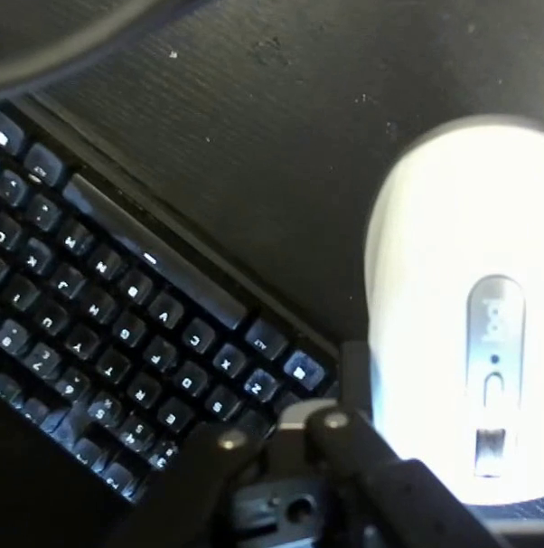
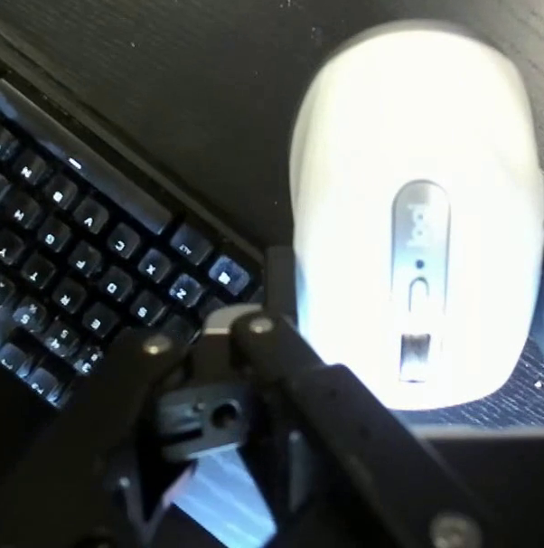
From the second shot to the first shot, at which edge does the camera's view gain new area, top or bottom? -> Top.
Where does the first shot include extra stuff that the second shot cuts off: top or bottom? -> Top.
